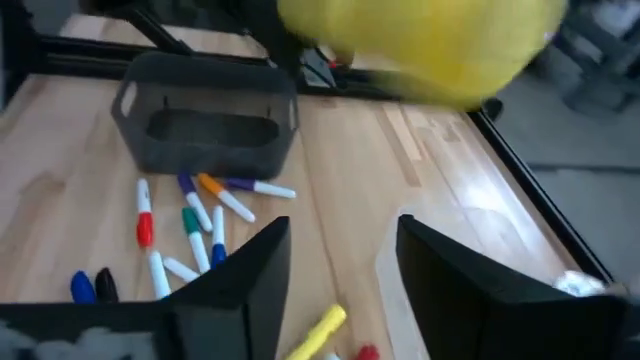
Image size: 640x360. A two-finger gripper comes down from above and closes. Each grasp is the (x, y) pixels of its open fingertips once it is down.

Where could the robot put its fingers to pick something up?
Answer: [[268, 127], [310, 130]]

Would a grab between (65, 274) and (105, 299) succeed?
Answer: No

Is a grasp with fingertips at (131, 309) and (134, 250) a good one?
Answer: No

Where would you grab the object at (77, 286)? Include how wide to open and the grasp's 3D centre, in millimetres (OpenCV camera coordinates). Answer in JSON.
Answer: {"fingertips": [[69, 269], [126, 304]], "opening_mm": 63, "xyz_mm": [-196, 98, 287]}

